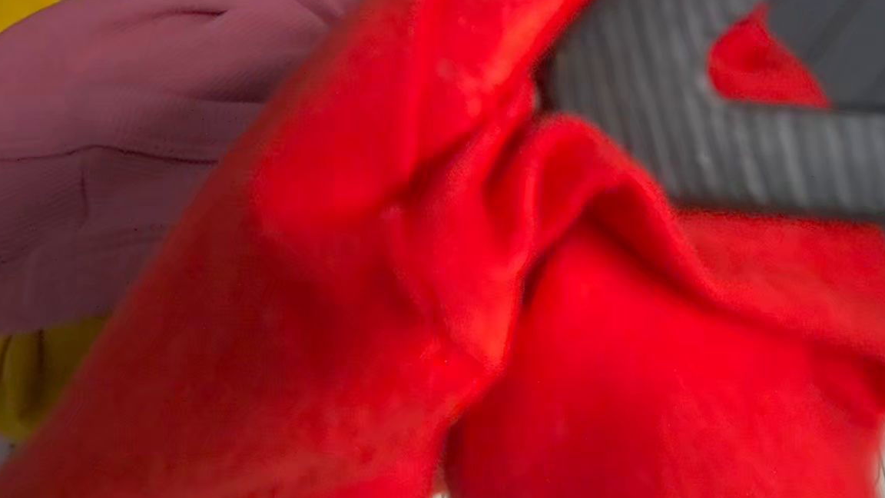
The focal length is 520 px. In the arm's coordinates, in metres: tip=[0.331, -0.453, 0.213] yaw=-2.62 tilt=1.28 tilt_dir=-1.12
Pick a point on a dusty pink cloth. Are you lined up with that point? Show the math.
Dusty pink cloth: at (3, 180)
Spot straight below the gripper: (478, 475)
Offset right in the picture ≈ -0.133 m
Offset up in the picture ≈ 0.076 m
Picture right, in the arm's axes = (cos(yaw), sin(yaw)) = (cos(-2.62), sin(-2.62)) = (-0.867, -0.498)
Picture up, in the arm's axes = (-sin(yaw), cos(yaw)) = (0.498, -0.867)
Move = offset right × picture right + offset up × picture up = -0.133 × (-0.867, -0.498) + 0.076 × (0.498, -0.867) = (0.153, 0.000) m
Target = tip + move = (0.331, -0.453) + (0.153, 0.000) = (0.484, -0.453) m
Length of the move = √(0.153² + 0.000²) = 0.153 m
Lined up (within 0.02 m)? 0.153 ≥ 0.02, so no
